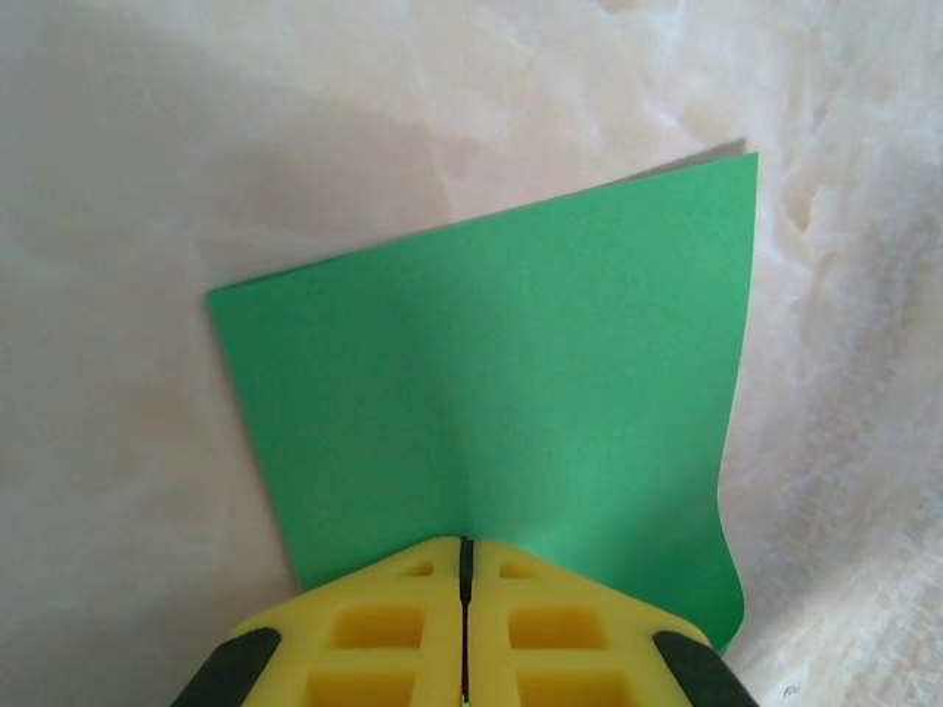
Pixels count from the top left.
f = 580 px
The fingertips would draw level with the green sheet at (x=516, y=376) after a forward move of 1.1 cm.
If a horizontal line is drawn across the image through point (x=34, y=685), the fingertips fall above it.
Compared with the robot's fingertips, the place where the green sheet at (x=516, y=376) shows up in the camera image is higher.
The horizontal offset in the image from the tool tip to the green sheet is 0.8 cm to the right.
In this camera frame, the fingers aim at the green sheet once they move up.
